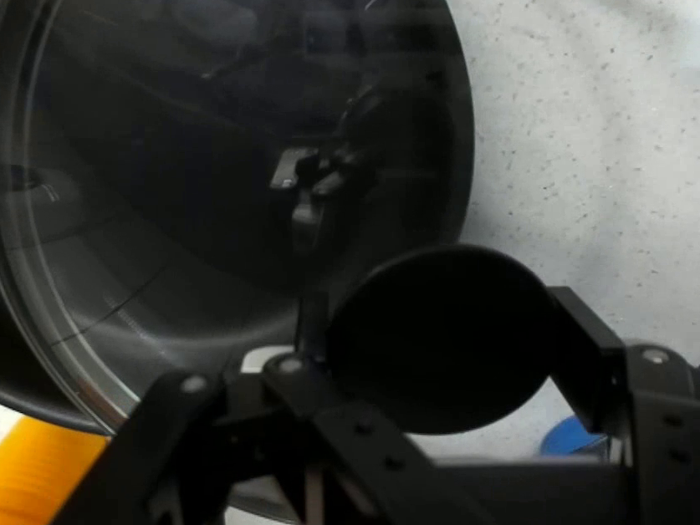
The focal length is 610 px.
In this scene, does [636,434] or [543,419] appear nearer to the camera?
[636,434]

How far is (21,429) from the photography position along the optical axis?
35.2 cm

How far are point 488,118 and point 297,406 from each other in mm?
231

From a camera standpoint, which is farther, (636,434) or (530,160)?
(530,160)

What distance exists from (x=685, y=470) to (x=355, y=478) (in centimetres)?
4.4

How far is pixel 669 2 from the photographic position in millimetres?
282

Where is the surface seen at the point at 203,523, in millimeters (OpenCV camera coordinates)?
(-27, 48, 112)

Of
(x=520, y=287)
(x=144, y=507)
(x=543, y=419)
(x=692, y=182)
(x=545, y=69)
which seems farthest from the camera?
(x=543, y=419)

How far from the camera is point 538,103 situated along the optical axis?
0.30 metres

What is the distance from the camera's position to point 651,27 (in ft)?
0.94

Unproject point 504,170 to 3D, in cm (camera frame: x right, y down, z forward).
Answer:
(7.8, -4.7, 31.4)

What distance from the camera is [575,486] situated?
0.09 metres

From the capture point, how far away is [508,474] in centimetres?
9.2

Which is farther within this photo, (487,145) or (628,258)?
(628,258)

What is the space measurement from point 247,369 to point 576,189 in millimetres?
247

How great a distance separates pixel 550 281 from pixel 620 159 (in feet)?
0.24

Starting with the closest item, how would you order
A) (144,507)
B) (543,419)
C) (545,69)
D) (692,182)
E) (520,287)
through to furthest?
(144,507), (520,287), (545,69), (692,182), (543,419)

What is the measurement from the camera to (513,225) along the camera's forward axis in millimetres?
329

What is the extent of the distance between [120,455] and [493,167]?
0.26 meters

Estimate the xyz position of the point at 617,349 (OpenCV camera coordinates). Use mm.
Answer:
(56, 18, 131)

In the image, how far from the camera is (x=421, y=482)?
0.267 ft

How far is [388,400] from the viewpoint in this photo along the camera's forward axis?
0.510 feet

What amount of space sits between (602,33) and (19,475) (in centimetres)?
36.4
